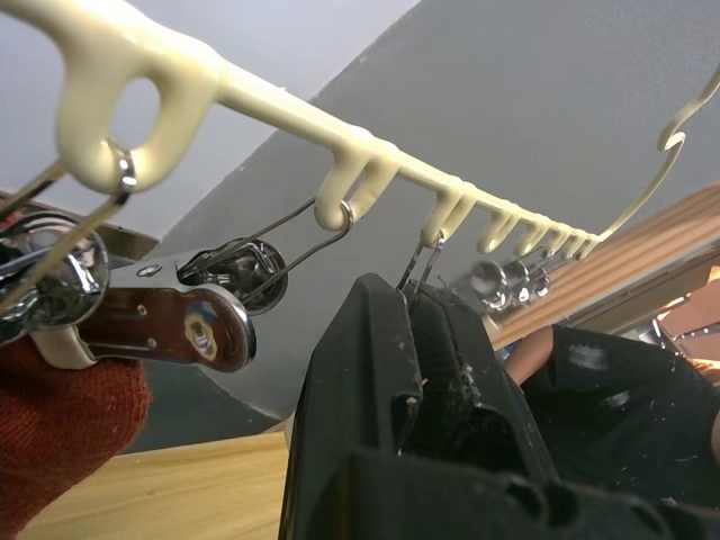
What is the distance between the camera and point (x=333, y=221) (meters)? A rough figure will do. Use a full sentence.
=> Point (x=333, y=221) sits 0.09 meters from the camera.
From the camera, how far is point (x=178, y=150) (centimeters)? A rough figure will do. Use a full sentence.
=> The estimated depth of point (x=178, y=150) from the camera is 7 centimeters.
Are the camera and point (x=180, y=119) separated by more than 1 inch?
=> yes
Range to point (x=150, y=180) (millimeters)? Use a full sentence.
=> The z-distance from the camera to point (x=150, y=180) is 71 millimeters.
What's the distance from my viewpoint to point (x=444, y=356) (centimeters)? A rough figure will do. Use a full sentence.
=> In this image, the depth of point (x=444, y=356) is roughly 7 centimeters.
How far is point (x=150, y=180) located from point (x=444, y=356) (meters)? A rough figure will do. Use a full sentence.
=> The real-world distance between point (x=150, y=180) and point (x=444, y=356) is approximately 0.06 meters.
